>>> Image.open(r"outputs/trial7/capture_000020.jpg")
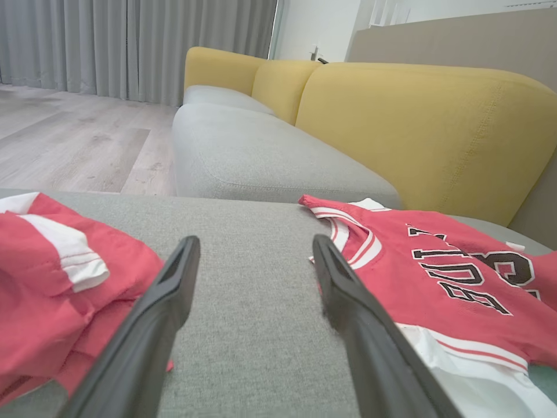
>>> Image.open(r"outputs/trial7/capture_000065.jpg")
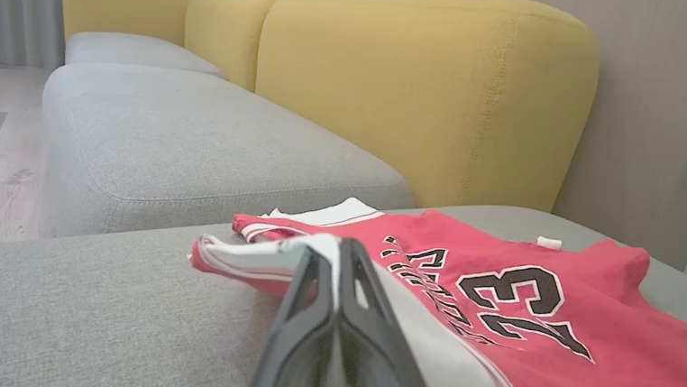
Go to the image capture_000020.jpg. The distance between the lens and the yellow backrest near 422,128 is 835 millimeters.
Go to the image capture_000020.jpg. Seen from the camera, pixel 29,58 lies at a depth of 2674 millimeters.
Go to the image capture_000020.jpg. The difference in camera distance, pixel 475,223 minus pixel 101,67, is -2324 millimeters.
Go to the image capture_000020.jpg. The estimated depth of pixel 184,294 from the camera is 79 millimeters.
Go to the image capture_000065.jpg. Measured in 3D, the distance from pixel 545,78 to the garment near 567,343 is 592 millimeters.
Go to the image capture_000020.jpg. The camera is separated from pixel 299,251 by 316 millimeters.
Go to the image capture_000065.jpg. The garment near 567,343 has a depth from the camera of 316 millimeters.
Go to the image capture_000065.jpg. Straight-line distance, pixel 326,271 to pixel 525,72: 773 millimeters.
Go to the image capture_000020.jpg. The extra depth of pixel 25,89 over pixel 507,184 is 1810 millimeters.
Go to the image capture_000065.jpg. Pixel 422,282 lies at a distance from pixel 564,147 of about 670 millimeters.
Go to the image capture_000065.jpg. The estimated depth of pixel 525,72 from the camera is 764 millimeters.
